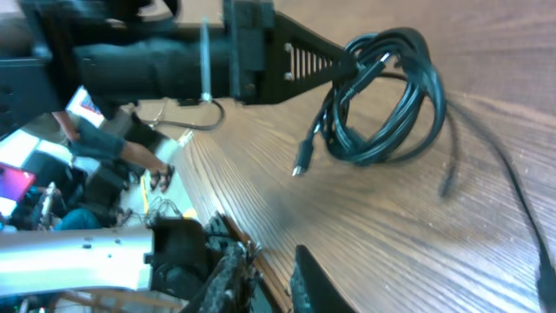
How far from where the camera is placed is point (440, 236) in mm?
293

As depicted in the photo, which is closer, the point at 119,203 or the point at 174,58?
the point at 174,58

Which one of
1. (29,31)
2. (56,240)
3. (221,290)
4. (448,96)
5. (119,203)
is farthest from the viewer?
(119,203)

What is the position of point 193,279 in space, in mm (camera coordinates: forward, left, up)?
(332, 97, -147)

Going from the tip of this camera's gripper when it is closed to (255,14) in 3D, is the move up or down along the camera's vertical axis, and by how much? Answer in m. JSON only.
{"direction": "up", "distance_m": 0.125}

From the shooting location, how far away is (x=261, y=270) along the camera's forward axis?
43.3cm

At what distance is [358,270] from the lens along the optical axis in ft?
1.09

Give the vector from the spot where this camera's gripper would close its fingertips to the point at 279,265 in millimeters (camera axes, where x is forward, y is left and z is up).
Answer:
(321, -5, -128)

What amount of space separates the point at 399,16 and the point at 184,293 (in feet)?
1.79

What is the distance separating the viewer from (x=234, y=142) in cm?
67.6

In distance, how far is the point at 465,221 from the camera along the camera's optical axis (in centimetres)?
28.4

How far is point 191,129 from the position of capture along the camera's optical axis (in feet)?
2.89

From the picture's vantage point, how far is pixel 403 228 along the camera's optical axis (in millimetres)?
322

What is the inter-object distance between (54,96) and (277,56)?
0.487ft

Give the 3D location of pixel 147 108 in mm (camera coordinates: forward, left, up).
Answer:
(797, 364, 132)

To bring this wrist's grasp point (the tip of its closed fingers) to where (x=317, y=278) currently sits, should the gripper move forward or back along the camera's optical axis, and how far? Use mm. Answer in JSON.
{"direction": "back", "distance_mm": 25}

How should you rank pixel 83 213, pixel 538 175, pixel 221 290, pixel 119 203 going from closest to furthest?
pixel 221 290, pixel 538 175, pixel 83 213, pixel 119 203

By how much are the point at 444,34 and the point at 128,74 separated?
0.43 m

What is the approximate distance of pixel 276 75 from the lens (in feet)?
0.68

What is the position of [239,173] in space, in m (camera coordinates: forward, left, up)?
(0.597, 0.077, -0.039)

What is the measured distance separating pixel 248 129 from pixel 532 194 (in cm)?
50.6

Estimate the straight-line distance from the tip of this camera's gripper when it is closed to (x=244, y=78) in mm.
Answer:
124

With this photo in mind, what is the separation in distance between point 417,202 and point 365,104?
0.18m

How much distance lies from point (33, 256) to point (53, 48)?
23.2 cm

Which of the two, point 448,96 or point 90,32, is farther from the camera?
point 448,96

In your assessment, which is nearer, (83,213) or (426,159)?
(426,159)

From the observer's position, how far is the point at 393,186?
353 mm
